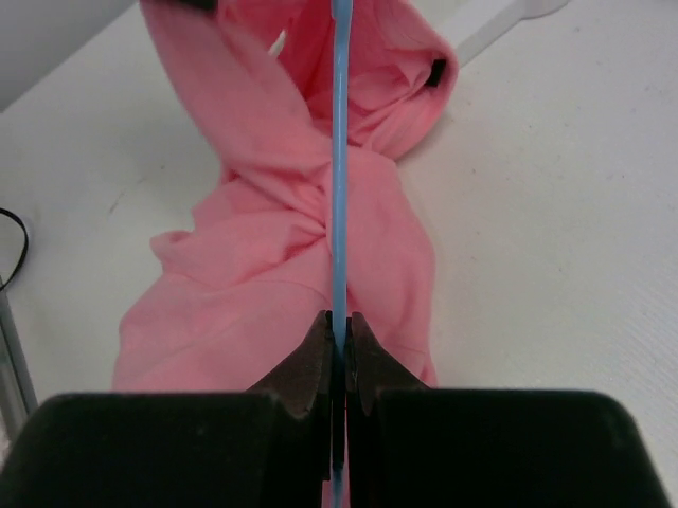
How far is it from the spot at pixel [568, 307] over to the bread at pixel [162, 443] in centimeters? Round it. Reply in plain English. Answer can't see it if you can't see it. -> can't see it
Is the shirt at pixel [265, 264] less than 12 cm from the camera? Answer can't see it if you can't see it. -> No
